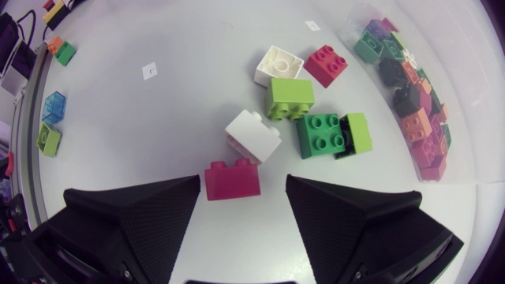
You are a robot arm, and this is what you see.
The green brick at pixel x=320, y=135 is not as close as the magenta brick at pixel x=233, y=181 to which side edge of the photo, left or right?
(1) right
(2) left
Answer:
2
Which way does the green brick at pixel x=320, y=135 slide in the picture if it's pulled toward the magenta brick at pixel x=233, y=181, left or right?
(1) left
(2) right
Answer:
1
